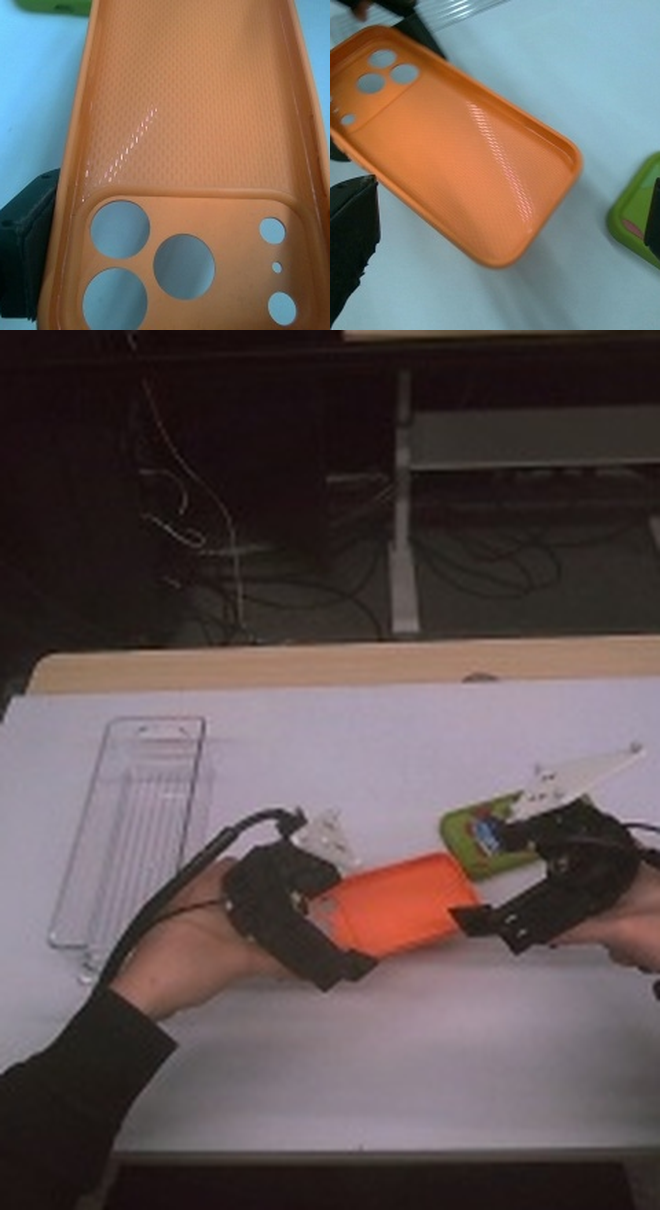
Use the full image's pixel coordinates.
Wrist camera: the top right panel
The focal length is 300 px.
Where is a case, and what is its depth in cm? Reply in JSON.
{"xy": [444, 153], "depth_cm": 15.8}
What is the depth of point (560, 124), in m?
0.24
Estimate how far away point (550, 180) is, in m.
0.15
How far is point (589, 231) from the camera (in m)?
0.19
